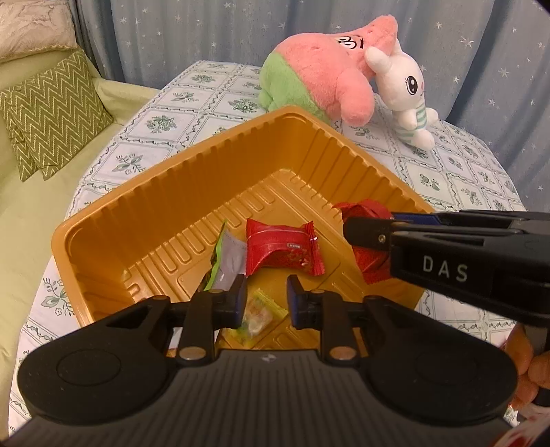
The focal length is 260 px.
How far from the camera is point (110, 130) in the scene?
2.688 ft

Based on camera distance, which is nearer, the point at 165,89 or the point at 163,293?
the point at 163,293

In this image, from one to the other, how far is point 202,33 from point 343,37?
1.771 feet

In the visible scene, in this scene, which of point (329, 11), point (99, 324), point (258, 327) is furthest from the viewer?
point (329, 11)

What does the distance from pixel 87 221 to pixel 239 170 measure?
149 mm

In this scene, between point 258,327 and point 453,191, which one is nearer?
point 258,327

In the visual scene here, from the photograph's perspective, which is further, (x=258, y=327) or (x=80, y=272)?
(x=258, y=327)

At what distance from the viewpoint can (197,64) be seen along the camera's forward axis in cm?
48.9

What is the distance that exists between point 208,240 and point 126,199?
0.084 meters

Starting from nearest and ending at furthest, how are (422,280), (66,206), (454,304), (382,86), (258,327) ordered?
(422,280) → (258,327) → (454,304) → (382,86) → (66,206)

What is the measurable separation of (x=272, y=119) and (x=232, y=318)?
0.669ft

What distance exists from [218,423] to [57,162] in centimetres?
99.7

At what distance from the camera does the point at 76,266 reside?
0.141m

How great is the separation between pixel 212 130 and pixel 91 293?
0.258 meters

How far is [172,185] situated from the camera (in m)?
0.201

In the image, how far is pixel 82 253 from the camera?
0.517 ft

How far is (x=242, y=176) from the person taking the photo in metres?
0.256

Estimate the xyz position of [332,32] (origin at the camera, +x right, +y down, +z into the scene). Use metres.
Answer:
(0.165, -0.476, 0.516)

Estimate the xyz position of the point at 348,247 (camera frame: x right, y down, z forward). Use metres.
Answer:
(0.079, 0.029, 0.244)

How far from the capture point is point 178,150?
29.6 centimetres

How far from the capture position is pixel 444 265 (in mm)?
75

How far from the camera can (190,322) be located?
0.076 meters

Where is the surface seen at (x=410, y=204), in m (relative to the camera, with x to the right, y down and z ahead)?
(0.131, -0.012, 0.210)
